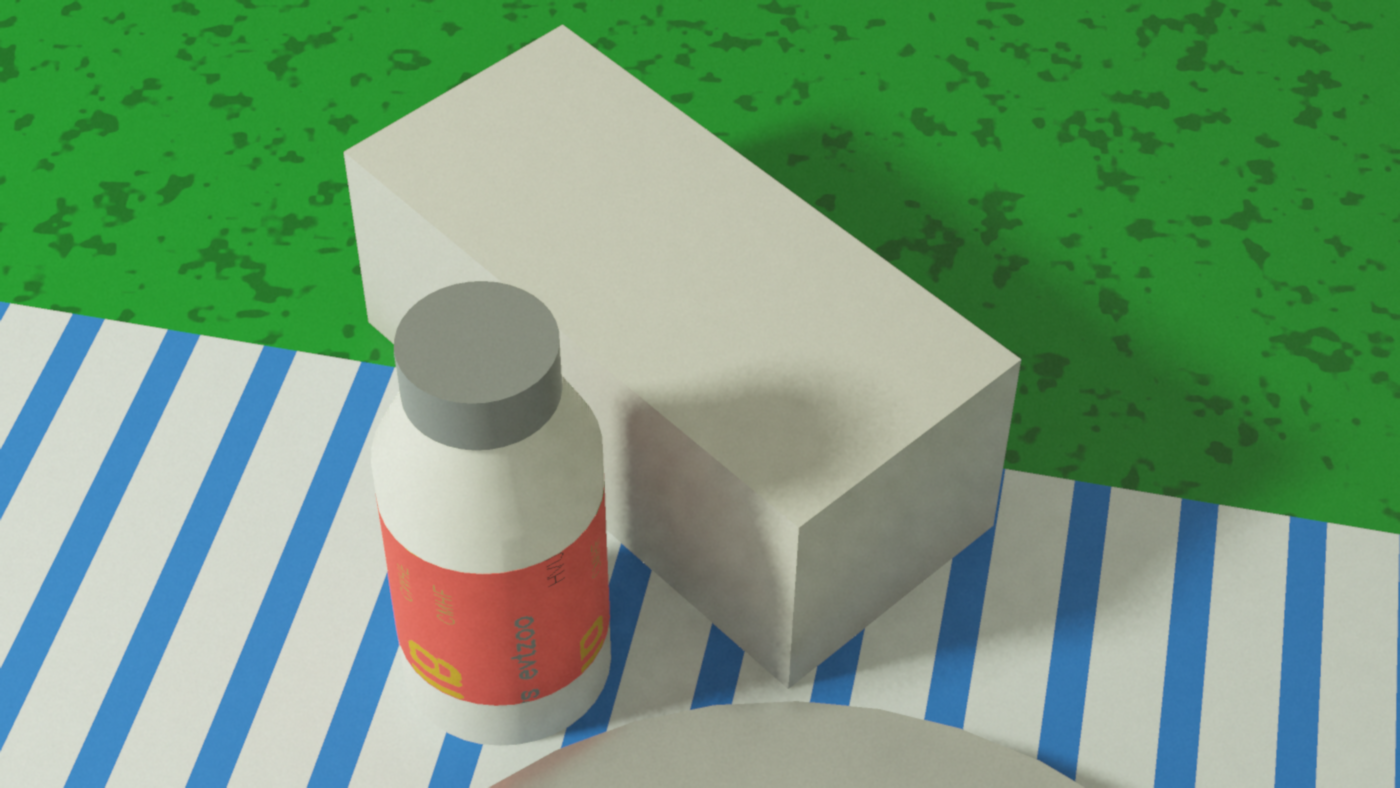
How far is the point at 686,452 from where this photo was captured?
468mm

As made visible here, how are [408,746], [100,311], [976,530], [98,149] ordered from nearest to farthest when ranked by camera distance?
[408,746] < [976,530] < [100,311] < [98,149]

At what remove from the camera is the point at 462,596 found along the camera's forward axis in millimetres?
443

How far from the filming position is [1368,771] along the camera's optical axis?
47.9 centimetres

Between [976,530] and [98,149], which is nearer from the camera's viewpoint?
[976,530]

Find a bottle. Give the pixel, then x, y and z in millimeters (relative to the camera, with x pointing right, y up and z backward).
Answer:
(493, 518), at (-38, -23, -427)

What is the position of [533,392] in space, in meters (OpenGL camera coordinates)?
(-0.030, 0.000, -0.415)

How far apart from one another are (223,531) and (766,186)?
0.143 metres

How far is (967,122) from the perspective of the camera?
608mm

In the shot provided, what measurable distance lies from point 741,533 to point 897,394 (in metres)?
0.042

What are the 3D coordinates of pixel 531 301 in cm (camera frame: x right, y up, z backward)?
(-3.1, 1.7, -42.7)

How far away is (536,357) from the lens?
418mm

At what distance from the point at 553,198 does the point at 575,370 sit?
4.4cm

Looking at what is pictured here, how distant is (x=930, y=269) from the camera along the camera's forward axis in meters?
0.573

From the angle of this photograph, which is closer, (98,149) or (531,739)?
(531,739)

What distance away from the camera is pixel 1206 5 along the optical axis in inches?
25.21

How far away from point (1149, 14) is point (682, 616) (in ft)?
0.786

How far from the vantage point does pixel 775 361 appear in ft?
1.566
